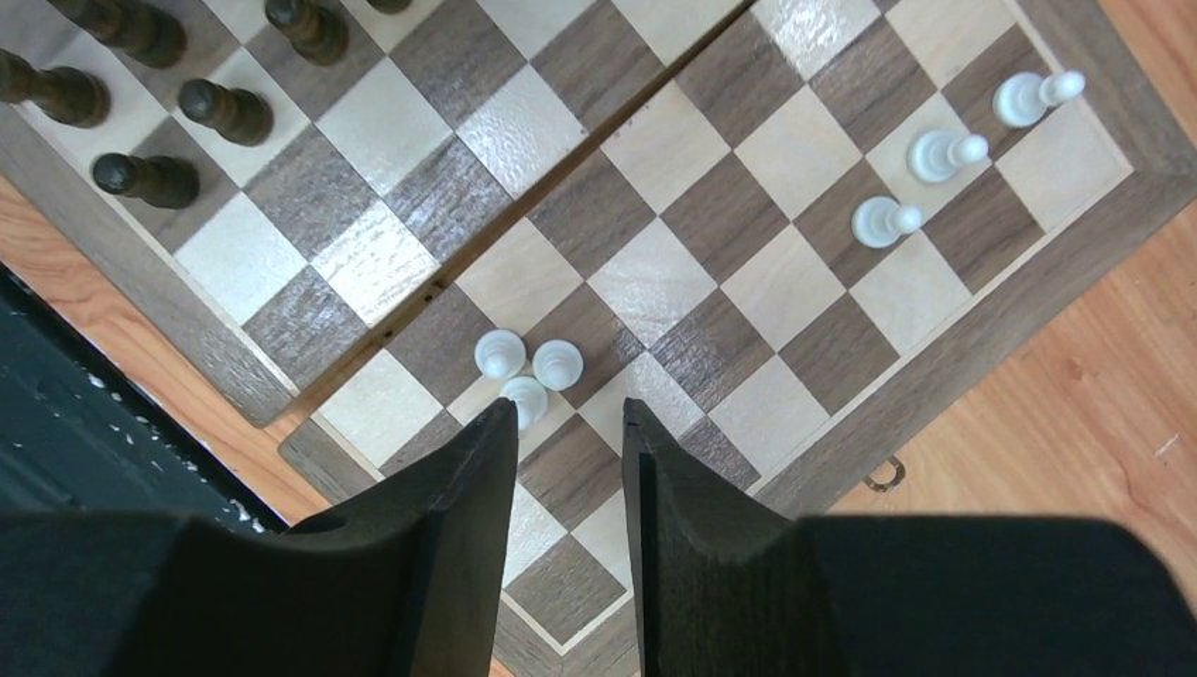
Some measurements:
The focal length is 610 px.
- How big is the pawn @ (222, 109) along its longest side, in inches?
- 1.1 in
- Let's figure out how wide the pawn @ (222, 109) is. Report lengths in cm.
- 1.3 cm
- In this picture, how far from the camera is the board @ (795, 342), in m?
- 0.198 m
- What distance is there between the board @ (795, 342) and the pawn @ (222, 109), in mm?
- 180 mm
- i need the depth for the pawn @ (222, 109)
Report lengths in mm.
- 160 mm
